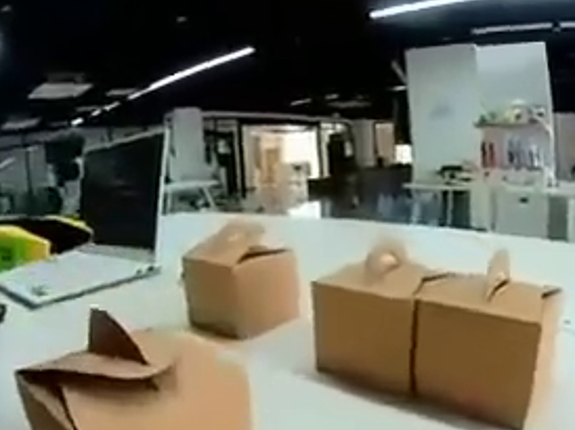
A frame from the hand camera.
The width of the paper box near x=238, y=277 is 13 centimetres.
Between the paper box near x=238, y=277 and the dark monitor near x=122, y=170, the one lying at greater depth is the dark monitor.
